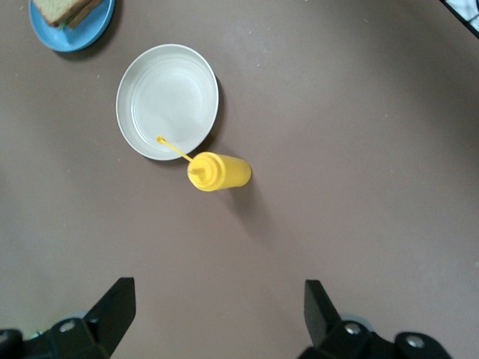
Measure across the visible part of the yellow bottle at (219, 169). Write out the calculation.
Real size ≈ 4.1 cm
Edges: (219, 155), (219, 188)
Apparent size = 188 − 155 = 33 px
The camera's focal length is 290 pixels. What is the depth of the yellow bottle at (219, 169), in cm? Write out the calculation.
Depth = focal length × real size ÷ apparent size = 290 × 4.1 ÷ 33 = 36.0 cm
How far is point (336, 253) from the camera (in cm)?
43.9
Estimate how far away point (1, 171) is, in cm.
63.3
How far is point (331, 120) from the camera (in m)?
0.441
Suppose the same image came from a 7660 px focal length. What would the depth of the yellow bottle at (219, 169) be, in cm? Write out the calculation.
Depth = focal length × real size ÷ apparent size = 7660 × 4.1 ÷ 33 = 951.7 cm
